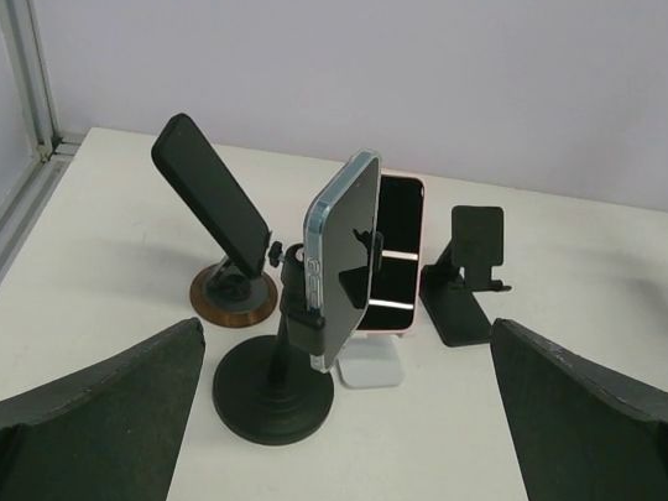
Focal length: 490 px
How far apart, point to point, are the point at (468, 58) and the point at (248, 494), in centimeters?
62.4 cm

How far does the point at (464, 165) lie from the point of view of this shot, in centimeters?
81.6 cm

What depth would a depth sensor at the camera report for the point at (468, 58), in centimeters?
69.8 cm

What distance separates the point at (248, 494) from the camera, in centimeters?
38.0 cm

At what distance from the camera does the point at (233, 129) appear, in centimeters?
74.9 cm

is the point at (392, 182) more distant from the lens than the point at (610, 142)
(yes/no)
no

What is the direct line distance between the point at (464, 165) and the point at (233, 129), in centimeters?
38.0 cm

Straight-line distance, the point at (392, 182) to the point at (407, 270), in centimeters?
8.3 cm

